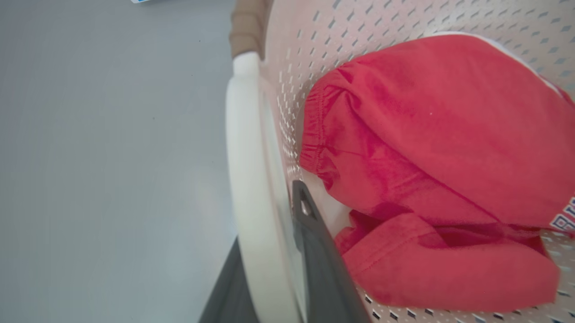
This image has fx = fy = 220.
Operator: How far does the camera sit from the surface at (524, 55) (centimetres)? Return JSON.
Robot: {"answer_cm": 18}
